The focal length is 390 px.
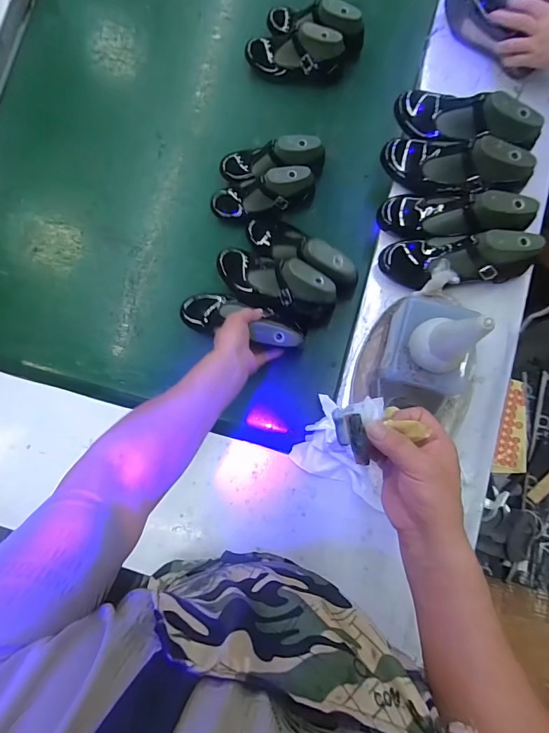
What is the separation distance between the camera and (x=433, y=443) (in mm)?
379

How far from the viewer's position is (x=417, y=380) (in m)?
0.521

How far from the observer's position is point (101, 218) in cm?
78.4

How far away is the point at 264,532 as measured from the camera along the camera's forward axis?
0.632 metres

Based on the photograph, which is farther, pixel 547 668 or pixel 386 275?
pixel 547 668

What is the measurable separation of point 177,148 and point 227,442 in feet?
1.966

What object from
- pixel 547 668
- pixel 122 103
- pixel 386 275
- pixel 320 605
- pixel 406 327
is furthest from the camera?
pixel 122 103

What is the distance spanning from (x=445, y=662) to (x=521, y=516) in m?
0.457

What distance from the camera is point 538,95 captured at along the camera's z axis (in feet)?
2.255

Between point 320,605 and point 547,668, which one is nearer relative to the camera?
point 320,605

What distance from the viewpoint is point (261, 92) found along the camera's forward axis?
795 millimetres

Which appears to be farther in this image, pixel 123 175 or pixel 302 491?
pixel 123 175

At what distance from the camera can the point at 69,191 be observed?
79.5 centimetres

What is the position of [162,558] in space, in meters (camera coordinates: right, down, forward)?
(-0.180, 0.310, 0.635)

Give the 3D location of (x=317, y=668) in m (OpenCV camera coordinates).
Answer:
(0.027, 0.189, 0.247)

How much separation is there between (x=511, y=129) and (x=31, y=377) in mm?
918

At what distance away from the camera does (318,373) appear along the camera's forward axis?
0.720 m

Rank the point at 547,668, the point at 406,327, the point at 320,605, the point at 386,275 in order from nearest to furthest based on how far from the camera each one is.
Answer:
1. the point at 320,605
2. the point at 406,327
3. the point at 386,275
4. the point at 547,668

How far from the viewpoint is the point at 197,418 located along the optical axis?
18.04 inches

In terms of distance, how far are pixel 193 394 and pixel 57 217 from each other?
57.0 centimetres

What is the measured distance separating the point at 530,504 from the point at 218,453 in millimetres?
562

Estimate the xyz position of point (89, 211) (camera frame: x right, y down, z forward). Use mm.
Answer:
(-370, -308, 786)

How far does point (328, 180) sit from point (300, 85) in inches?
8.47
